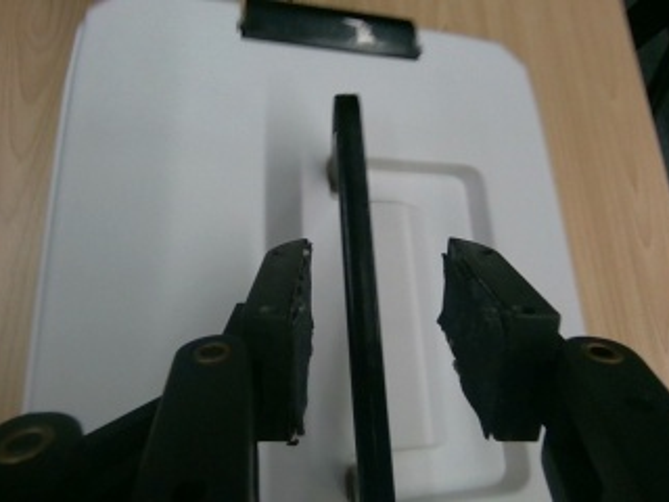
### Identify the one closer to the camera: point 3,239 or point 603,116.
In the depth comparison of point 3,239 and point 603,116, the closer one is point 3,239.

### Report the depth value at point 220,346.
From where the picture was taken, point 220,346 is about 7.0 cm away.

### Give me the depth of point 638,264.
Measured from the camera, point 638,264 is 36.4 cm away.

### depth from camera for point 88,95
Measured from the camera, point 88,95 is 15.3 cm away.

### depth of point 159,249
Point 159,249 sits 15.0 cm from the camera.

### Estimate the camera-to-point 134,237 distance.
Point 134,237 appears at a camera distance of 14.8 cm.

